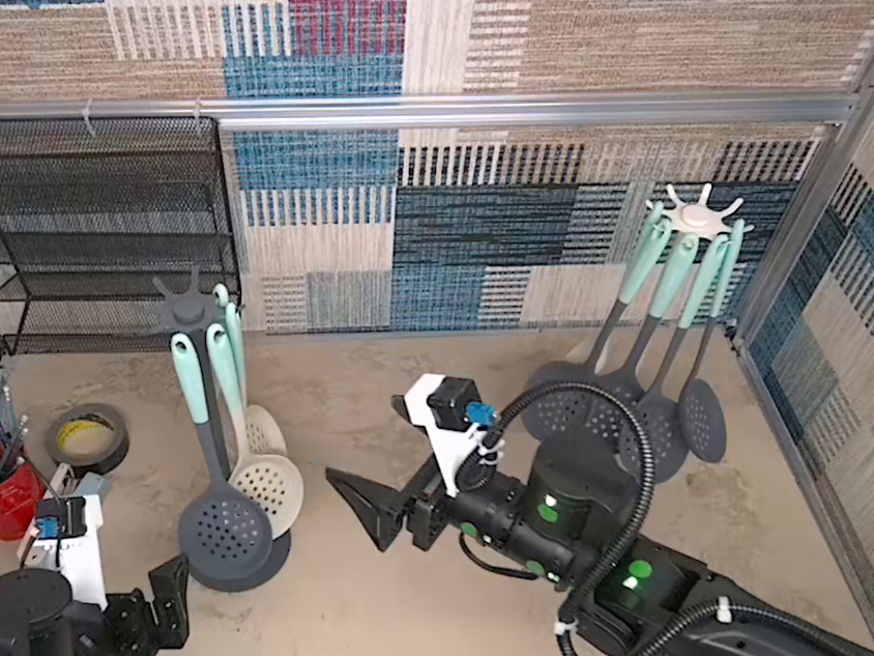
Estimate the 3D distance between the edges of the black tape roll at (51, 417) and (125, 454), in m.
0.126
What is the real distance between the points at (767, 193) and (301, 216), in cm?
64.3
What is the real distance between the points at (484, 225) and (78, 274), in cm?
59.5
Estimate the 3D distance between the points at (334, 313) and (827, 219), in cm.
69.6
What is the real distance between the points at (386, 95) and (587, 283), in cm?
44.2
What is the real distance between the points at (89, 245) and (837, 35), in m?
0.977
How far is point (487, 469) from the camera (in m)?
0.624
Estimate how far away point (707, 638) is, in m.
0.512
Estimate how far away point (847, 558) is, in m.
1.034
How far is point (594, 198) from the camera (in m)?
1.091
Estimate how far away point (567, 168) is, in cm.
105.4
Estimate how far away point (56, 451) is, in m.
1.079
